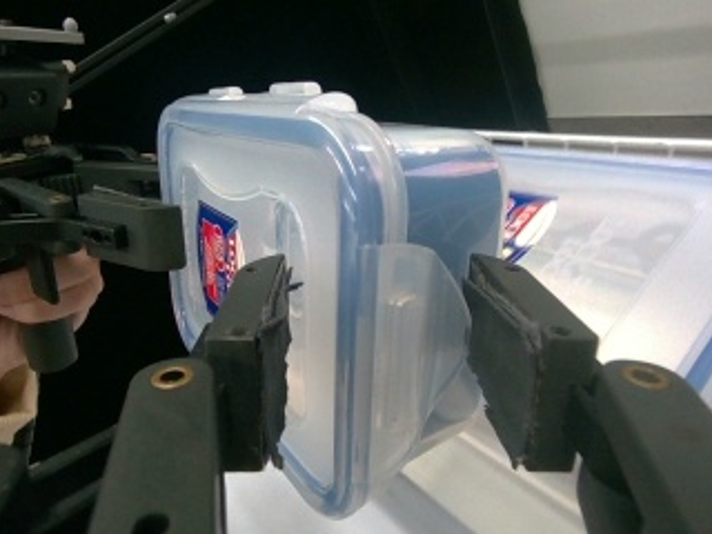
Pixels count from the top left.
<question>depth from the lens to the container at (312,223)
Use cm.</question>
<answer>9</answer>
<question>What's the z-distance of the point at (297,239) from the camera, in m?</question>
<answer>0.10</answer>
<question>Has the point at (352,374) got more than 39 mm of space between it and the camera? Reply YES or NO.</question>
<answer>YES</answer>
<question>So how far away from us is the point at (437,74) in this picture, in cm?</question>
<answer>136</answer>
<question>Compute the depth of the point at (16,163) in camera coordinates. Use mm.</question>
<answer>206</answer>
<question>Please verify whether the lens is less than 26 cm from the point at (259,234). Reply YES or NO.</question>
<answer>YES</answer>
